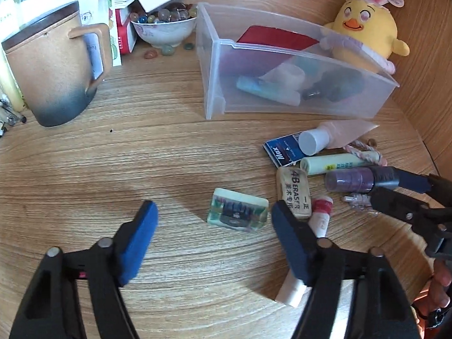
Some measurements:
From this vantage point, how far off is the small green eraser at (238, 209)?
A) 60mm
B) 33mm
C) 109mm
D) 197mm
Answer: C
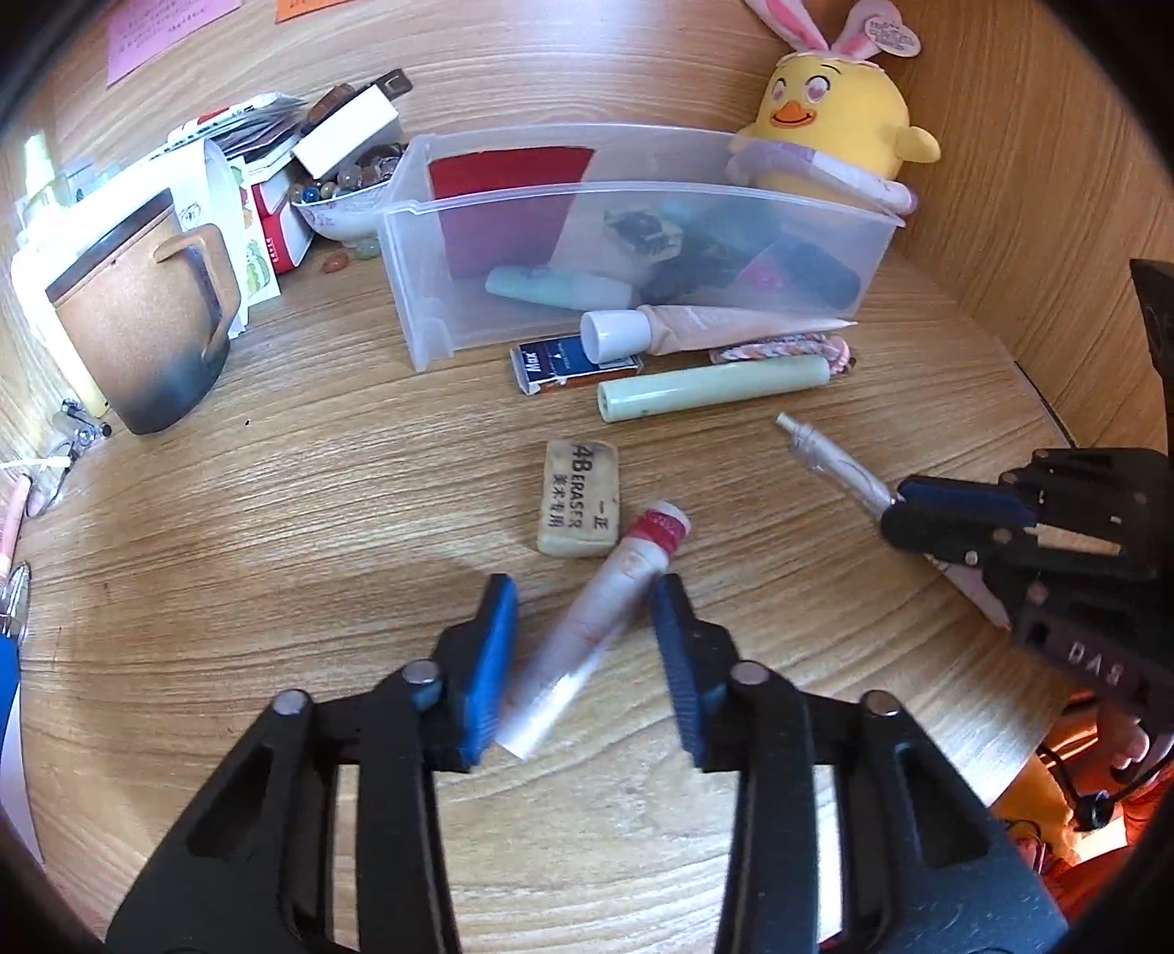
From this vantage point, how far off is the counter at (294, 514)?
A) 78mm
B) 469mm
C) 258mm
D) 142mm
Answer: D
